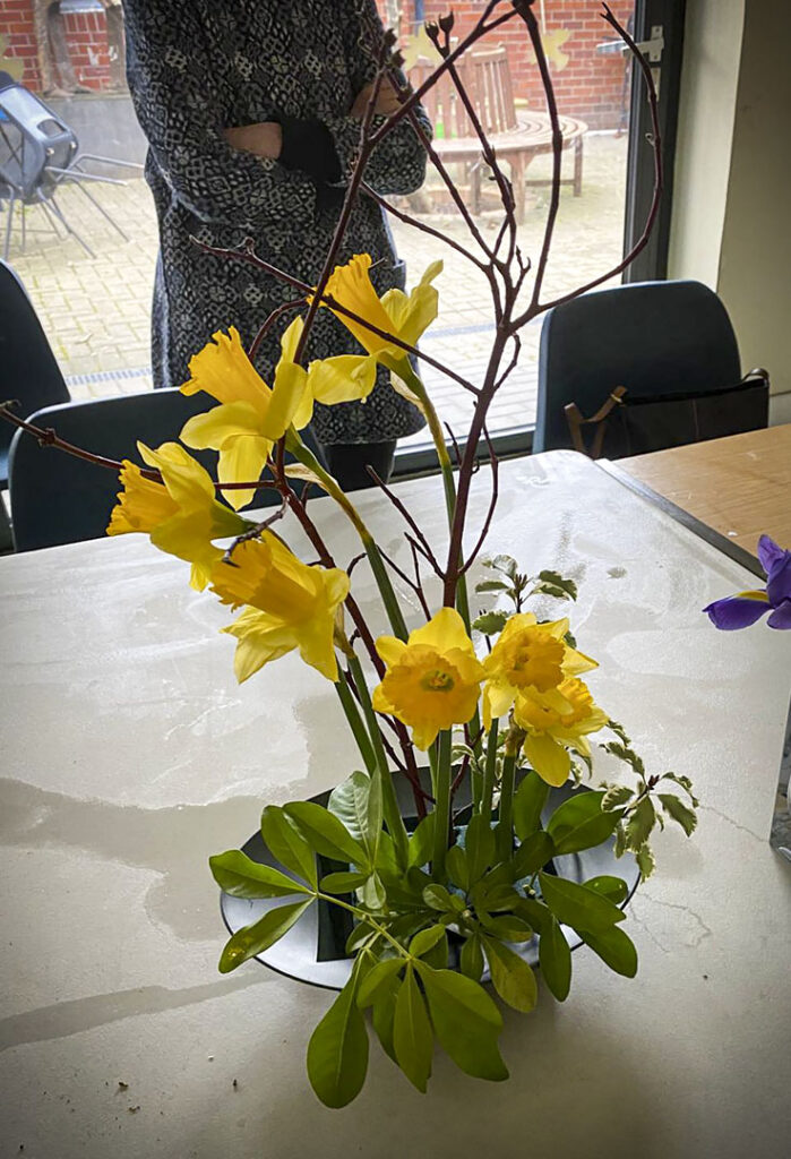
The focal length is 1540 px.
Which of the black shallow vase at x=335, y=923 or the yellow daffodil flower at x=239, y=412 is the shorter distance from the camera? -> The yellow daffodil flower.
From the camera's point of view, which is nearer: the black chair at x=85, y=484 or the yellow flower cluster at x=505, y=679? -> The yellow flower cluster.
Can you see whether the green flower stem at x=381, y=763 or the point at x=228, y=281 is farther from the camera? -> The point at x=228, y=281.
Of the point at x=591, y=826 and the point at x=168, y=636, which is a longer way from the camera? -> The point at x=168, y=636.
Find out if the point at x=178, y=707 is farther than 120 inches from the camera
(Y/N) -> N.
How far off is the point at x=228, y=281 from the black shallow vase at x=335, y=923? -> 60.2 inches.
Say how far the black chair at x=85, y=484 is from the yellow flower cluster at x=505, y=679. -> 47.5 inches.
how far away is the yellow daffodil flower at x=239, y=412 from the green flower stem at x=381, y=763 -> 11.0 inches.
